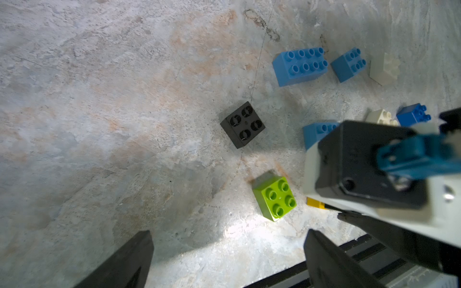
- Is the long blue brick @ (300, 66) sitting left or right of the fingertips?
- right
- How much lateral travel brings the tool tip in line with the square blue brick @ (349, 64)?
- right by 16.8 cm
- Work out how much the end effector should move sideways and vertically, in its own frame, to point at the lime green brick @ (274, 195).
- right by 4.5 cm / down by 2.3 cm
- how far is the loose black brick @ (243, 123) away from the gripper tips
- 9.8 cm
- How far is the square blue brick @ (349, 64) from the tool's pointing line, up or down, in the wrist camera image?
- up by 8.2 cm
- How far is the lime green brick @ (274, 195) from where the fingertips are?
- 7.7 cm
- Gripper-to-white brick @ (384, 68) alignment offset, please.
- right by 24.0 cm / up by 7.7 cm
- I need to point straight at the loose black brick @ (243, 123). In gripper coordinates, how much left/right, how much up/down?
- right by 1.6 cm / up by 3.5 cm
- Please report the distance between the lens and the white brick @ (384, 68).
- 24.6 cm
